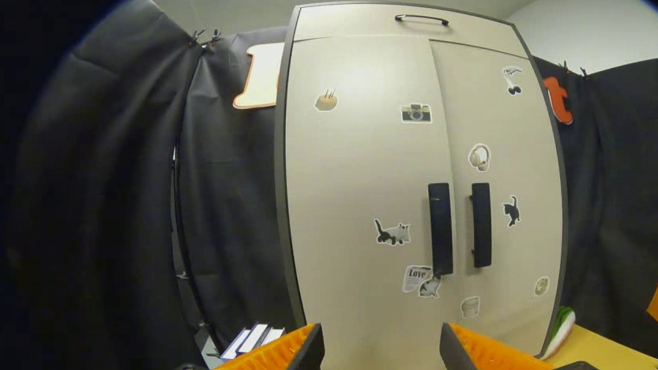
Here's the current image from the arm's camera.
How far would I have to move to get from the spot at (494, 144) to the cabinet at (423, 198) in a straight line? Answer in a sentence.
The vector from the spot at (494, 144) to the cabinet at (423, 198) has a length of 170 mm.

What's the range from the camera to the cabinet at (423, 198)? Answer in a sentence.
The distance from the camera to the cabinet at (423, 198) is 362 mm.

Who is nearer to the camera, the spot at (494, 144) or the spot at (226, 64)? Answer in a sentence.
Weighing the spot at (494, 144) against the spot at (226, 64) for camera distance, the nearer is the spot at (494, 144).

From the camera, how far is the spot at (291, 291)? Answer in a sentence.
The z-distance from the camera to the spot at (291, 291) is 367 mm.

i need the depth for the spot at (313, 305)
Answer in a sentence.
The camera is separated from the spot at (313, 305) by 364 mm.

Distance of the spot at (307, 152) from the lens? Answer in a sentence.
From the viewpoint of this photo, the spot at (307, 152) is 385 mm away.

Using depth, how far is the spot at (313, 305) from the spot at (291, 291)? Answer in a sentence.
Going straight from the spot at (313, 305) to the spot at (291, 291) covers 46 mm.

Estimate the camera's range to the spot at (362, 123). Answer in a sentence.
In camera coordinates, the spot at (362, 123) has a depth of 382 mm.

